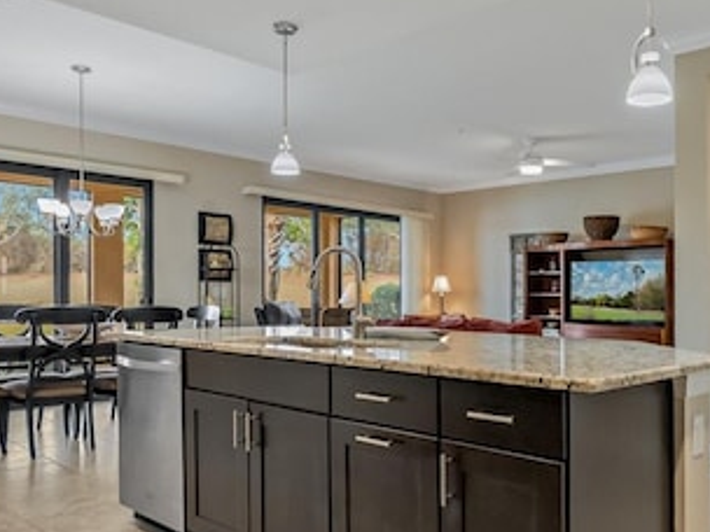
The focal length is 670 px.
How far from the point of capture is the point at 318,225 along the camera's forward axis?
8957 millimetres

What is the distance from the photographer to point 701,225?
147 inches

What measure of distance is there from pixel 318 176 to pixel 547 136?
3.12m

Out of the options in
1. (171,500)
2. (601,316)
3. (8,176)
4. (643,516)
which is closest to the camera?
(643,516)

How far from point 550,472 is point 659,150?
22.4 ft

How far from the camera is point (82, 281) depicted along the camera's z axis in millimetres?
6727

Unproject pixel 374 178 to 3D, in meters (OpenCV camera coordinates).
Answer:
(0.31, -1.18, 9.30)

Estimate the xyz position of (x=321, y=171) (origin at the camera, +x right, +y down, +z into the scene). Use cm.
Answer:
(-39, -119, 877)

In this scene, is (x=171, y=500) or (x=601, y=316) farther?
(x=601, y=316)

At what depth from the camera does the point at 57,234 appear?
655cm

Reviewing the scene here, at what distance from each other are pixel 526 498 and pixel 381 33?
3.02 metres

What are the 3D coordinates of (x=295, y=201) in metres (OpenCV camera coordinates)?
(-0.70, -0.78, 8.51)

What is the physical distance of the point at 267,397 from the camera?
236cm

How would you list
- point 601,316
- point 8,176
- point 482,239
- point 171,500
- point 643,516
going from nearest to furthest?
point 643,516 → point 171,500 → point 8,176 → point 601,316 → point 482,239

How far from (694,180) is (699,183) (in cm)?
3

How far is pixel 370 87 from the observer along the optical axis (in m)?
5.39

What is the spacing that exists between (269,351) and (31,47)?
3.46m

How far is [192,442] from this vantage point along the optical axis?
2.77 metres

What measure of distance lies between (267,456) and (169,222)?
525 cm

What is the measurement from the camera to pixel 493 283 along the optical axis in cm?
951

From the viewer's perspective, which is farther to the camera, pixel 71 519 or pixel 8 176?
pixel 8 176

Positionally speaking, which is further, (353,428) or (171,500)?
(171,500)

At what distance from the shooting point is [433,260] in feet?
33.2
